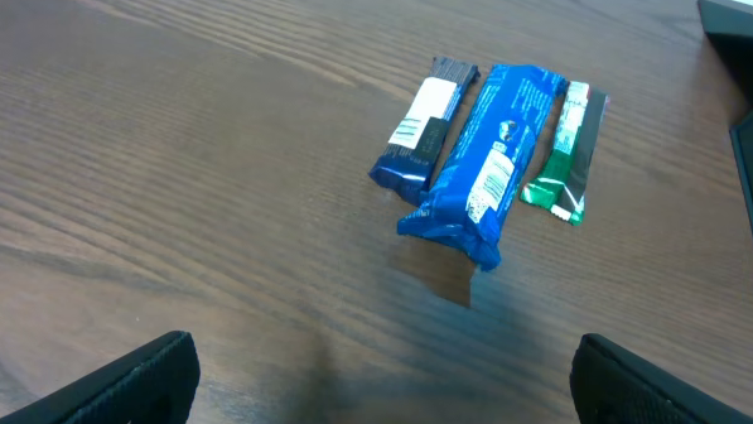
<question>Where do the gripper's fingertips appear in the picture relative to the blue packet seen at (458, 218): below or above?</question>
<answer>below</answer>
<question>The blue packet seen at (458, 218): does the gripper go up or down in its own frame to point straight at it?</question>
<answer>down</answer>
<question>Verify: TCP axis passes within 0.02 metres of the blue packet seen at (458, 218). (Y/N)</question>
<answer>N</answer>
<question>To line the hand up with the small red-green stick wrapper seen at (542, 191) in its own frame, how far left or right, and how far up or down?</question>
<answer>0.100 metres right; 0.028 metres down</answer>
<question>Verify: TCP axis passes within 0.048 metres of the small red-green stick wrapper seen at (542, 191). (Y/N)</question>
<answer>N</answer>
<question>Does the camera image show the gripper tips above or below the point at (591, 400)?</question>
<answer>above</answer>
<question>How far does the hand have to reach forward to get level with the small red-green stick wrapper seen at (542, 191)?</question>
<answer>0.162 metres</answer>
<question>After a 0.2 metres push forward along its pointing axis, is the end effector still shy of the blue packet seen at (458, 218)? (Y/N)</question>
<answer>N</answer>
